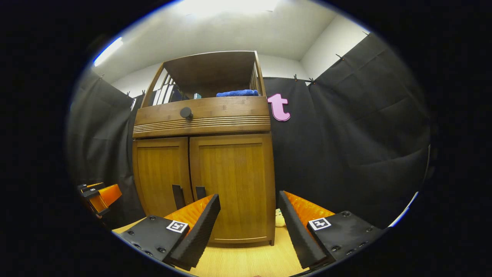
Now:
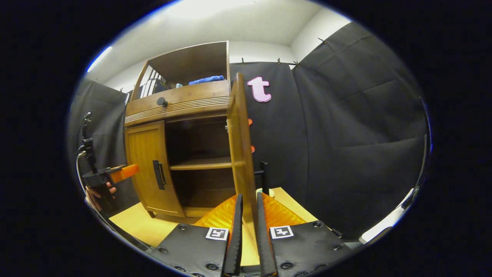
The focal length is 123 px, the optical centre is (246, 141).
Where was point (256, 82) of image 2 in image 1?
[275, 99]
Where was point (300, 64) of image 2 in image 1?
[315, 82]
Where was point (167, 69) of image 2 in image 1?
[183, 75]
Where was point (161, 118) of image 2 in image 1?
[184, 134]
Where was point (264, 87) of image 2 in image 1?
[283, 105]
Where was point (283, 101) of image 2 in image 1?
[301, 120]
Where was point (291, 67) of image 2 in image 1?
[307, 84]
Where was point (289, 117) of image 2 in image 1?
[307, 136]
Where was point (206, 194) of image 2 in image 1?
hidden
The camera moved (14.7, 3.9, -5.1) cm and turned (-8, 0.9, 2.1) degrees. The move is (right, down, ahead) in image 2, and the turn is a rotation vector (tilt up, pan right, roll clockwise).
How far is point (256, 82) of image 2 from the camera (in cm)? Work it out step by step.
Same point in image 1: (275, 99)
Lens distortion: too large to triangulate
Depth ≈ 108.2 cm
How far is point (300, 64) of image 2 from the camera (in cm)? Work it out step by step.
Same point in image 1: (315, 82)
Lens distortion: too large to triangulate
Depth ≈ 108.9 cm
